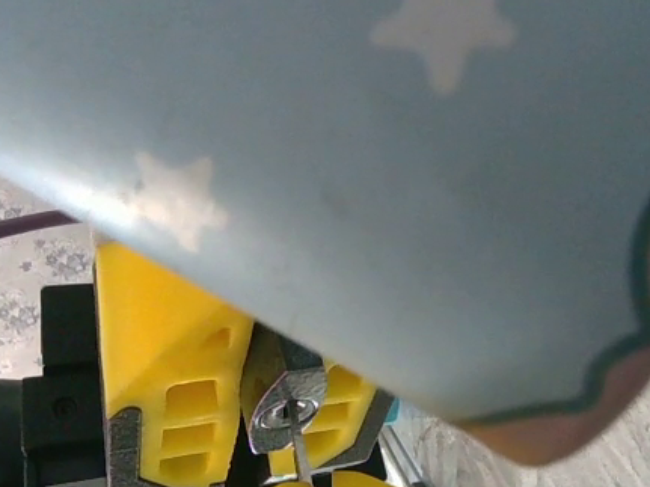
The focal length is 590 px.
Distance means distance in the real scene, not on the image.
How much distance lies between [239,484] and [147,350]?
0.064m

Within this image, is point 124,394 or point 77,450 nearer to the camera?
point 124,394

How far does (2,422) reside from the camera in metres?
0.208

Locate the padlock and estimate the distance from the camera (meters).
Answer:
[284, 410], 0.105 meters

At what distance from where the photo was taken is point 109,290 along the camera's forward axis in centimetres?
10.9

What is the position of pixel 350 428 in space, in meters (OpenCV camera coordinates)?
(0.006, 0.042, 0.130)

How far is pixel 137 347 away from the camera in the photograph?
102mm

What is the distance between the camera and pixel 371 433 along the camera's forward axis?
0.134m

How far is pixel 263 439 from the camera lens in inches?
4.33

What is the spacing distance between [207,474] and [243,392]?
0.100 feet

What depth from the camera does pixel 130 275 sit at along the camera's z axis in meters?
0.108

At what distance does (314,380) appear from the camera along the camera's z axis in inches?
3.92

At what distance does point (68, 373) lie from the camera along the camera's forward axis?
0.512 feet

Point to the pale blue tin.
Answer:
(328, 134)

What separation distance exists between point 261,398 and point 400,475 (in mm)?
535

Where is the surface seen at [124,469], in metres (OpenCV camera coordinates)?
(-0.040, 0.045, 0.114)

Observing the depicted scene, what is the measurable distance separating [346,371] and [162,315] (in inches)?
1.56

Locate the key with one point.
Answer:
(305, 468)
